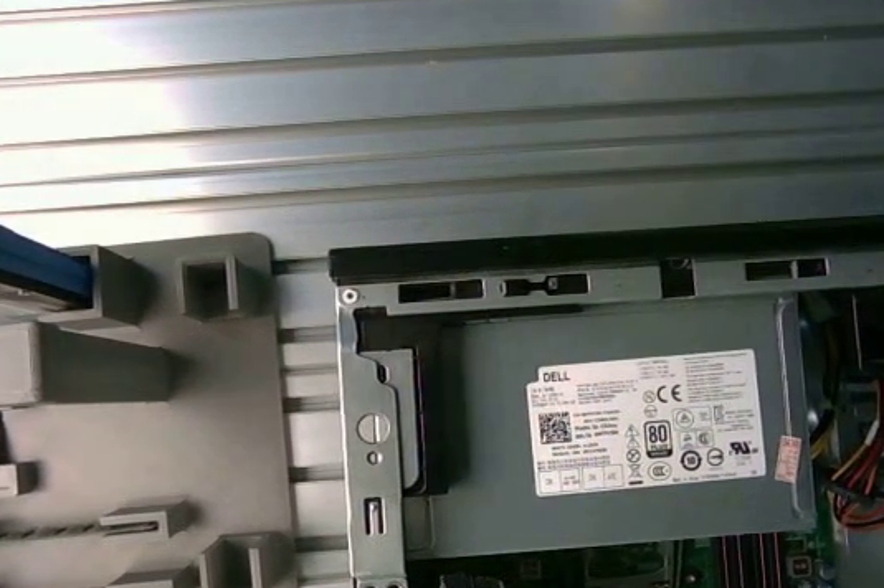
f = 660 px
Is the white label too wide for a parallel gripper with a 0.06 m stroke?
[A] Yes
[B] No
B
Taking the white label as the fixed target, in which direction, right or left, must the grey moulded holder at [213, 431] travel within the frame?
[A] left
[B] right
B
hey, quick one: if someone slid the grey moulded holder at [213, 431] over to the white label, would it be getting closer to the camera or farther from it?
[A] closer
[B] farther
A
